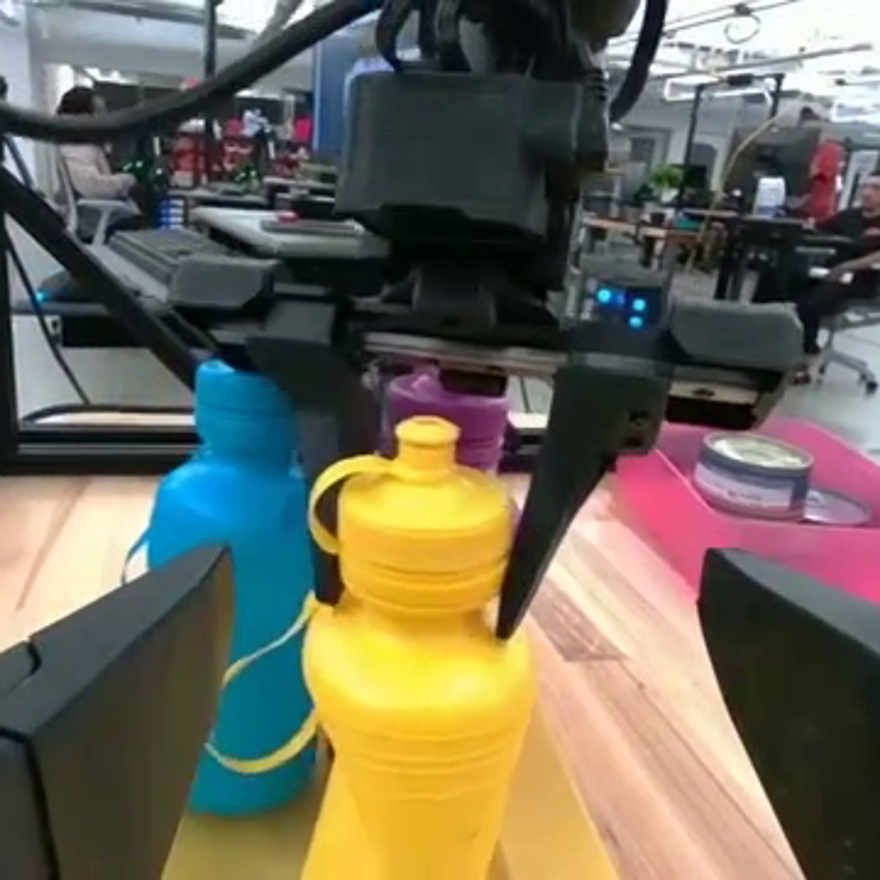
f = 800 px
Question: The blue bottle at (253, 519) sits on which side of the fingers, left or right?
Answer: Left.

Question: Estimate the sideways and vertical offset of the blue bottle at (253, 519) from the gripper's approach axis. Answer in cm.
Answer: Left 6.2 cm / down 7.2 cm.

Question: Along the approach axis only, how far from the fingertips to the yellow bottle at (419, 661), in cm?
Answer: 8.1 cm.

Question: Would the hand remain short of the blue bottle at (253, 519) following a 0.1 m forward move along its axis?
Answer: Yep.

